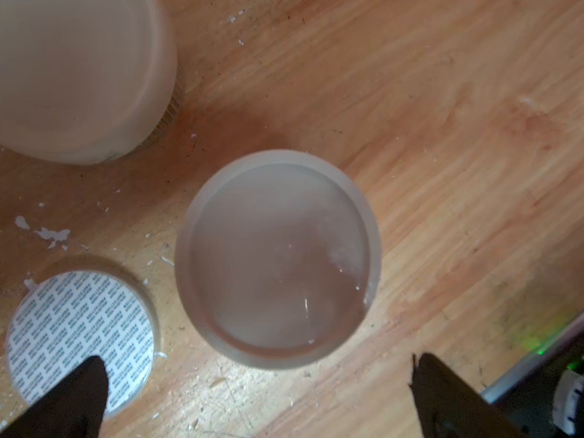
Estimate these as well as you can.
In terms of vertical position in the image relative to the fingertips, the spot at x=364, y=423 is further down.
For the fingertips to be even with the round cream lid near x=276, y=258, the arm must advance 4.1 cm.
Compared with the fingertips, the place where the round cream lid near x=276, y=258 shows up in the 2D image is higher.
